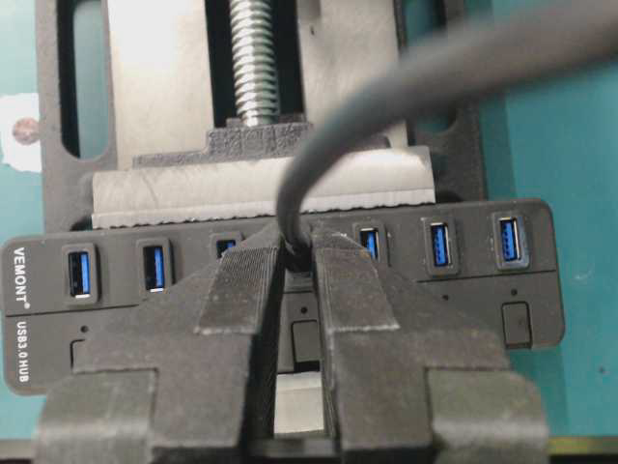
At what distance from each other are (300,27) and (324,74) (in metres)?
0.02

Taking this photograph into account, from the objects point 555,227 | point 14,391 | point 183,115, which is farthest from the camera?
point 555,227

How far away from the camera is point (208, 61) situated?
0.21 meters

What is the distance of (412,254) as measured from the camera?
7.24 inches

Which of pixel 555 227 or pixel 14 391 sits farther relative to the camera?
pixel 555 227

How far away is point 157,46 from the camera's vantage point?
0.21 m

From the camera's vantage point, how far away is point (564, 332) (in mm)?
184

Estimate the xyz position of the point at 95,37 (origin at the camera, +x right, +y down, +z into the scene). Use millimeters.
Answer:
(-85, -79, 247)

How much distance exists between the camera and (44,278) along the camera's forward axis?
6.97 inches

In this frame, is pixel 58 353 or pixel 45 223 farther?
pixel 45 223

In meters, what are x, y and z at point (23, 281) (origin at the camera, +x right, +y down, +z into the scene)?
(-0.082, 0.015, 0.177)

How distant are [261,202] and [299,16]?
7.6cm

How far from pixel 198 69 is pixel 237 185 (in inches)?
2.14

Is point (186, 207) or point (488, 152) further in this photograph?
point (488, 152)

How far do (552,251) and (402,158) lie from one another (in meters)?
0.06

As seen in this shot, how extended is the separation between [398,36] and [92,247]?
0.432 ft

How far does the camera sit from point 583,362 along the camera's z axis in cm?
23.9

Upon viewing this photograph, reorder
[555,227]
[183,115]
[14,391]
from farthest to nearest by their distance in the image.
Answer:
[555,227] → [183,115] → [14,391]

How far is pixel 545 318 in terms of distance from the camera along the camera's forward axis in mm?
183

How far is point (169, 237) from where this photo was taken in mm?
181

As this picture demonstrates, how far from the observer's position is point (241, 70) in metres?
0.20

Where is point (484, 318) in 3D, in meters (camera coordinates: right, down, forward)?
(0.055, 0.026, 0.183)
